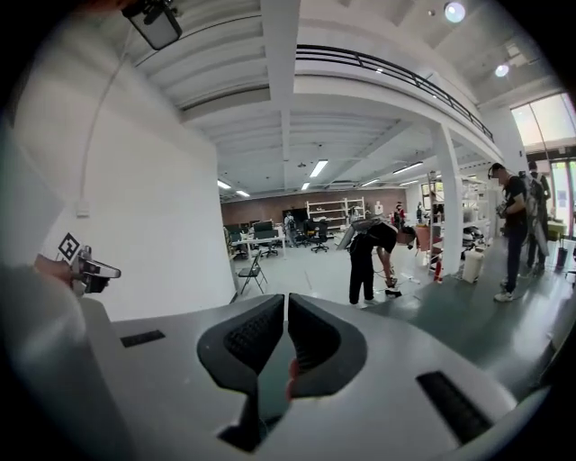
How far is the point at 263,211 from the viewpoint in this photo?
16.426 feet

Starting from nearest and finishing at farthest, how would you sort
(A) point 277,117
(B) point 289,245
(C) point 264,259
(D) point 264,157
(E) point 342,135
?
1. (A) point 277,117
2. (E) point 342,135
3. (D) point 264,157
4. (C) point 264,259
5. (B) point 289,245

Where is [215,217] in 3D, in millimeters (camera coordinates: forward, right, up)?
(2094, -1211, 176)

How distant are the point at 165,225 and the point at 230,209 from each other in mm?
4107

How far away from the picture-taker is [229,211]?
4959 millimetres

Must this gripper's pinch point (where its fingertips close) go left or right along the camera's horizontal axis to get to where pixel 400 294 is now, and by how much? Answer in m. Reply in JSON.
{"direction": "right", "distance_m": 1.526}

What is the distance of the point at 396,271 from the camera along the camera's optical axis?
2.466 metres

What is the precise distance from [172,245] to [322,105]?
234.2cm

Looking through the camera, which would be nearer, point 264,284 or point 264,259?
point 264,284

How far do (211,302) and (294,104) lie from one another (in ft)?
9.022

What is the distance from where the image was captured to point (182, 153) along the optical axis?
1.266 meters

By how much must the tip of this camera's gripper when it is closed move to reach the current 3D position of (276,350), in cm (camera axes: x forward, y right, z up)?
(84.6, -9.6, -102.8)

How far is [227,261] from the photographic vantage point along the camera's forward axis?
91.15 inches

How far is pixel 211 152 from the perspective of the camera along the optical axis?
77.97 inches

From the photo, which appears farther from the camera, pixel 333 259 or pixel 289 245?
pixel 289 245

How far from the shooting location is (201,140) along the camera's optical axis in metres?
1.654

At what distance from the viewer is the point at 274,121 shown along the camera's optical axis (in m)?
1.796

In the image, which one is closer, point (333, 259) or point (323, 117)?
point (323, 117)

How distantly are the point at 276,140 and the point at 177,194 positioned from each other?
200.1cm

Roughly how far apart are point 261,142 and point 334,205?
3666 millimetres

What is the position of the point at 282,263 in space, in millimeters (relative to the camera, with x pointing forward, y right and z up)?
(4099, -195, -1090)

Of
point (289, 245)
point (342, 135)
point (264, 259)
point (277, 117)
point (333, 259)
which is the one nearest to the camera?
point (277, 117)

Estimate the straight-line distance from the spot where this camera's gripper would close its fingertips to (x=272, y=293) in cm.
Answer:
270.0

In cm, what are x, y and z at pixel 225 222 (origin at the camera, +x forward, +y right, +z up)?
(501.2, -245.7, 20.2)

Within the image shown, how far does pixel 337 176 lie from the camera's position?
174.31 inches

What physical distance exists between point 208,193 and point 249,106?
1362 millimetres

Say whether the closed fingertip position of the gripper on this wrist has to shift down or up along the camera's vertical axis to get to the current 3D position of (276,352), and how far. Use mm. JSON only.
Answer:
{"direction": "down", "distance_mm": 1029}
